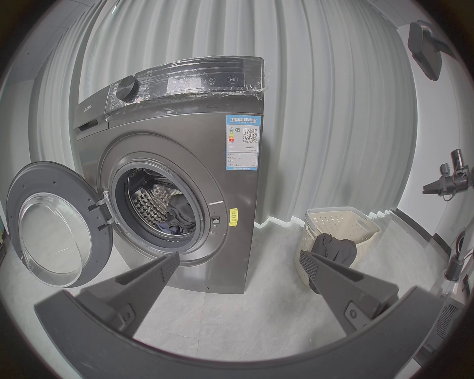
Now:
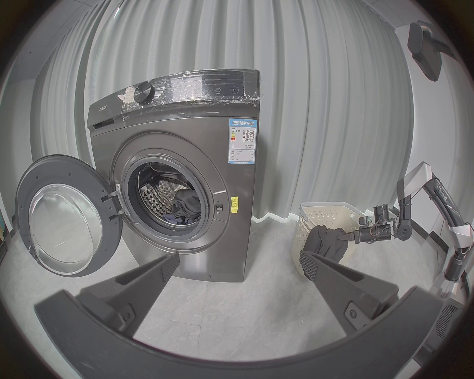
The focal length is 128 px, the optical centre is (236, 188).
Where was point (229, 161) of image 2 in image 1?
[227, 167]
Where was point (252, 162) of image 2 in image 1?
[255, 168]
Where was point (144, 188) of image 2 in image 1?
[138, 193]
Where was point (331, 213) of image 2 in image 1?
[337, 219]
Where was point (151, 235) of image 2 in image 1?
[143, 245]
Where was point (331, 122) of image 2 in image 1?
[336, 121]
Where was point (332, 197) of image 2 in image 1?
[336, 199]
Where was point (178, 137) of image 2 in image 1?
[166, 138]
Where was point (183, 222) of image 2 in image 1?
[178, 232]
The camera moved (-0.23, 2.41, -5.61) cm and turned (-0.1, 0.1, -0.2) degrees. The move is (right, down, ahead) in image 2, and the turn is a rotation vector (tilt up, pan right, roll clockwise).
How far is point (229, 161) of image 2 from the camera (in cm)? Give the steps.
In image 1: (227, 167)
Lens distortion: small
Corrected for the turn = (227, 167) rotated by (0.1, -0.1, 0.2) degrees = (227, 167)
Parallax in y = 167 - 161 = 6 px, too small to triangulate
Depth by eye: about 32.2 cm
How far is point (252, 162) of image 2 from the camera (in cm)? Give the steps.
In image 1: (255, 168)
Lens distortion: small
Corrected for the turn = (255, 168) rotated by (0.1, -0.1, 0.2) degrees = (255, 168)
Parallax in y = 168 - 162 = 6 px, too small to triangulate
Depth by eye: about 32.2 cm
